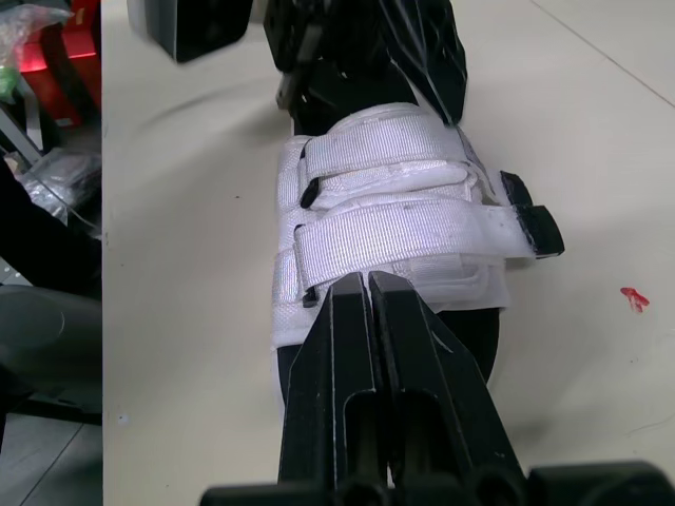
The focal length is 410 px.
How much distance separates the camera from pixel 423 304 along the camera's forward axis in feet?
0.27

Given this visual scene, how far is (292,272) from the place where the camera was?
0.16 metres

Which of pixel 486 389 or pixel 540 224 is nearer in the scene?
pixel 486 389

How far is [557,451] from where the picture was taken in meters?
0.16

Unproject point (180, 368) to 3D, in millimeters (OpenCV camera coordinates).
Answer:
(-71, 52, 185)

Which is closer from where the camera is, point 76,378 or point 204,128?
point 204,128

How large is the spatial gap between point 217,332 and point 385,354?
0.14m

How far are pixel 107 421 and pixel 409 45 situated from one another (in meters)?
0.19

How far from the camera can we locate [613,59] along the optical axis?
309 mm

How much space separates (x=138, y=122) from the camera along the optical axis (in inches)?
11.17

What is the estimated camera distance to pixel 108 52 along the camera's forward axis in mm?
333

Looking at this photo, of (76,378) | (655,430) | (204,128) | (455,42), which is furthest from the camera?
(76,378)

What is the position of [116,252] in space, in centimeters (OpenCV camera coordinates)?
(-12.0, -0.1, 22.3)

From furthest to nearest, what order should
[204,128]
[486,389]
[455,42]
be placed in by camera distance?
[204,128] → [455,42] → [486,389]

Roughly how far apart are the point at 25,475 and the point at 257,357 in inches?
37.17

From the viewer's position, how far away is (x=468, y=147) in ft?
0.59

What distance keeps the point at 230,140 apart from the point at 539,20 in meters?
0.28

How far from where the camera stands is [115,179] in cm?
25.4

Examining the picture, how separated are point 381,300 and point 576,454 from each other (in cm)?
13.5

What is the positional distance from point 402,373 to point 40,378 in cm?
41.6

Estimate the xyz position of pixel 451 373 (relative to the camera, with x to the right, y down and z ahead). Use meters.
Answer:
(0.018, 0.019, 0.065)

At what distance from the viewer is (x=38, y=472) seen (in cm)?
81.5

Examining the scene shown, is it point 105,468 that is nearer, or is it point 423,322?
point 423,322
